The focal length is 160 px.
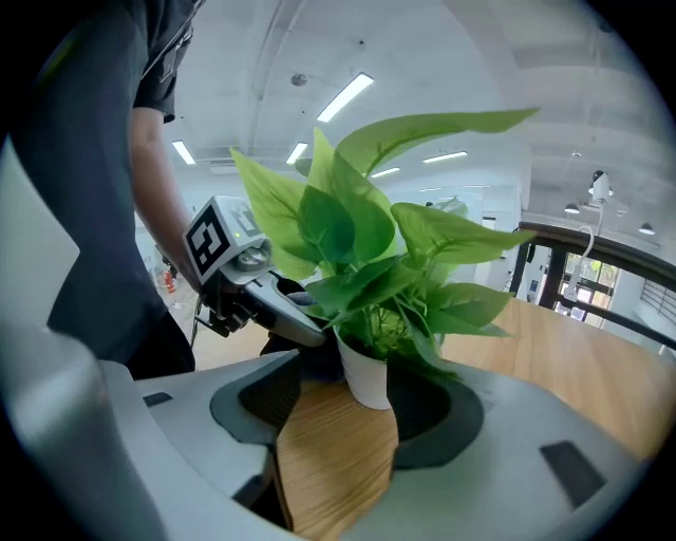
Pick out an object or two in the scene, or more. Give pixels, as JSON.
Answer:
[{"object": "white pot", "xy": [368, 372]}]

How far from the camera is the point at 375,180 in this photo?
17.285ft

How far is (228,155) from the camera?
10.129ft
